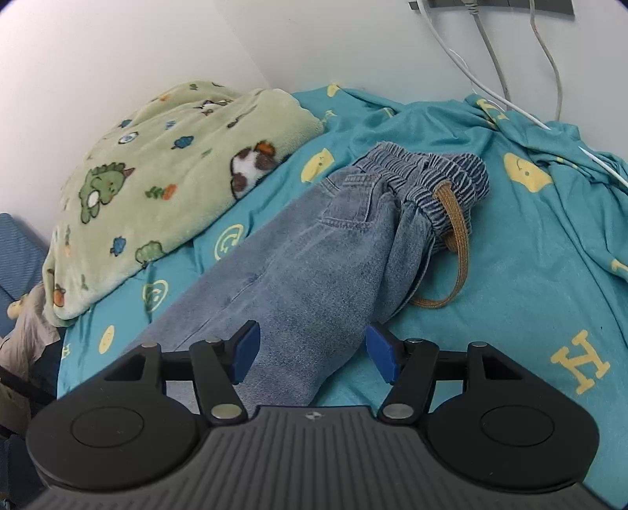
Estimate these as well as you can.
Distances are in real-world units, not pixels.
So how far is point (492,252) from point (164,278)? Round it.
I get 19 in.
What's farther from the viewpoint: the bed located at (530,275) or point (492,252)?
point (492,252)
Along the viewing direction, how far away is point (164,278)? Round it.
I'd say 18 in.
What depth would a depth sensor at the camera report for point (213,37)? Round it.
Close to 33 in.
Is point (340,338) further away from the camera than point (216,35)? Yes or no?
No.
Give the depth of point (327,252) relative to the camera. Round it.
9 in.
